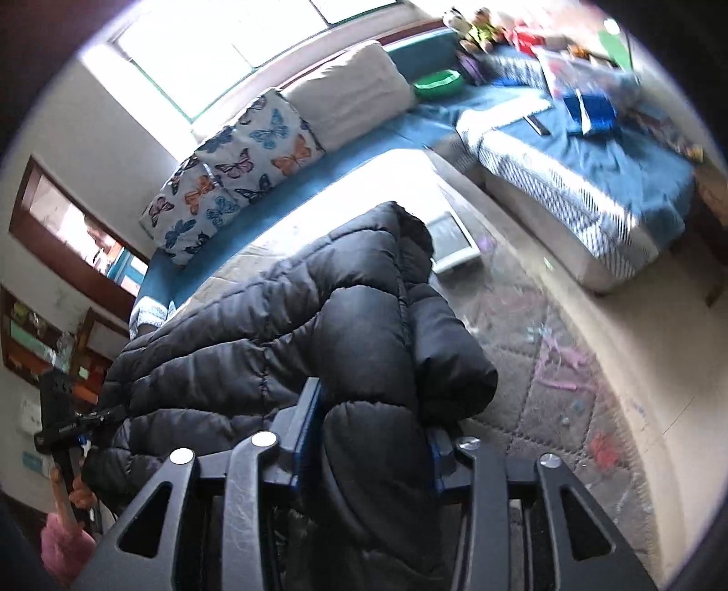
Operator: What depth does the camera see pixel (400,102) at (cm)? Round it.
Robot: 127 centimeters.
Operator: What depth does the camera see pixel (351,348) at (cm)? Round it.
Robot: 9 centimeters.
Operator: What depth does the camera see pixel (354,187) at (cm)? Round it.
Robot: 42 centimeters.
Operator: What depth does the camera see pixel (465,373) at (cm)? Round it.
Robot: 8 centimeters.
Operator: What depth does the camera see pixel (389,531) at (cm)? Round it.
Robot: 7 centimeters.
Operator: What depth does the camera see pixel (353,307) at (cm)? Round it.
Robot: 10 centimeters.
